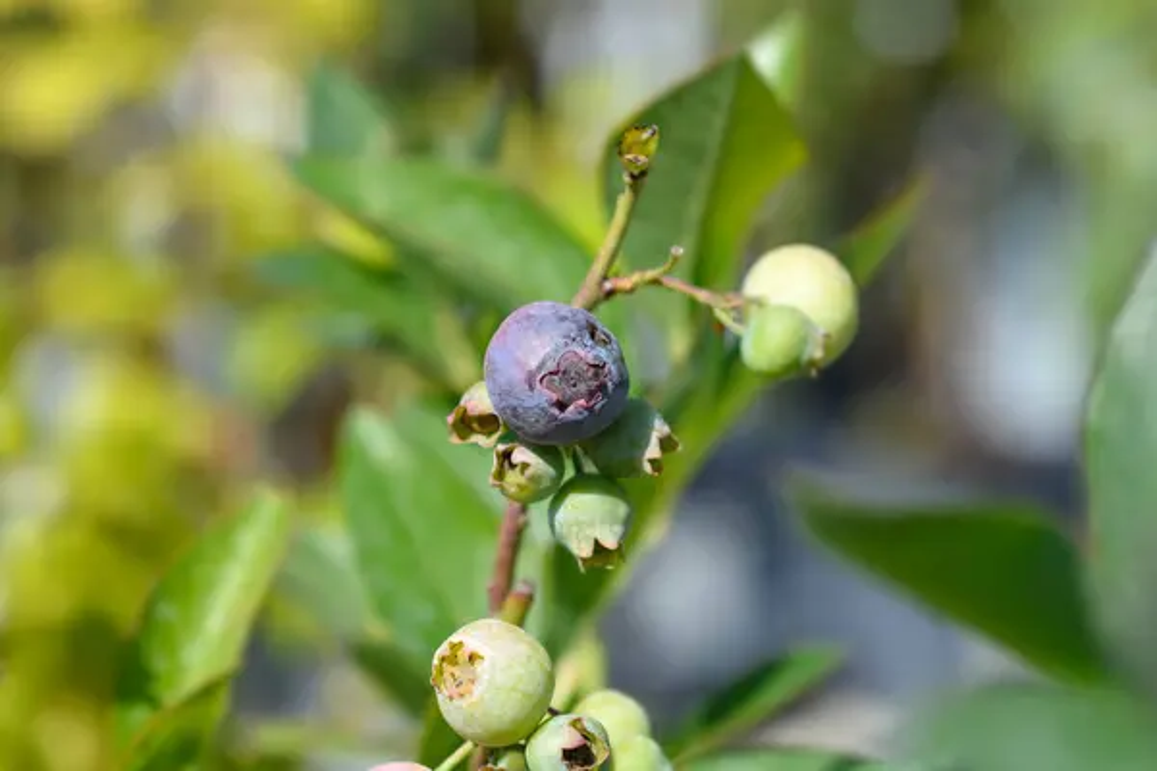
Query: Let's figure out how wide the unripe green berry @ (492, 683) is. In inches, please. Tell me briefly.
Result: 0.5 inches or so.
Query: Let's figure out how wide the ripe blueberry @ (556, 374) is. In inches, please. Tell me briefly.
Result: 0.6 inches or so.
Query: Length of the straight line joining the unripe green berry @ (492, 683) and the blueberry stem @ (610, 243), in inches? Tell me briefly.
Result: roughly 1.8 inches
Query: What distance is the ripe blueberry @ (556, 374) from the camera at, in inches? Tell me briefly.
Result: About 7.8 inches.
